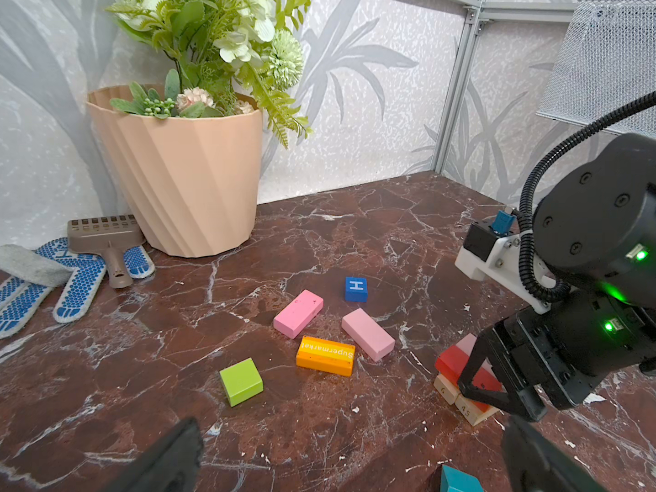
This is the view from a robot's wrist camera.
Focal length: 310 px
The orange block @ (324,356), when compared with the beige flowerpot @ (184,163) in the photo, sits on the right.
Side of the green cube @ (242,380) the gripper is on (as seen in the image): right
In this shot, the vertical image direction of the beige flowerpot @ (184,163) with respect to the orange block @ (324,356) is up.
In image terms, the vertical direction the green cube @ (242,380) must move to reach the beige flowerpot @ (184,163) is up.
